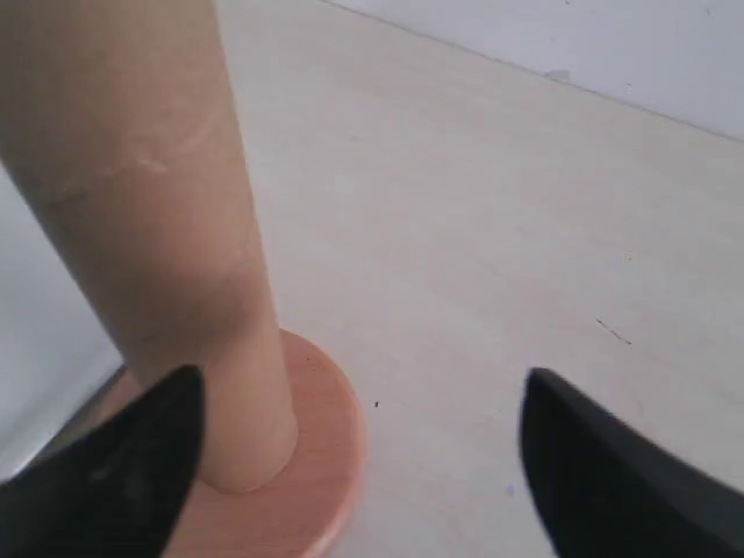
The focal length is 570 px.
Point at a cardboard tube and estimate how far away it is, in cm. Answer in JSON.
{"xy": [122, 148], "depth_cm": 10.6}
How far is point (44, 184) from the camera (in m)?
0.110
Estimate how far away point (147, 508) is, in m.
0.090
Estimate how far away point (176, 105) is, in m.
0.108
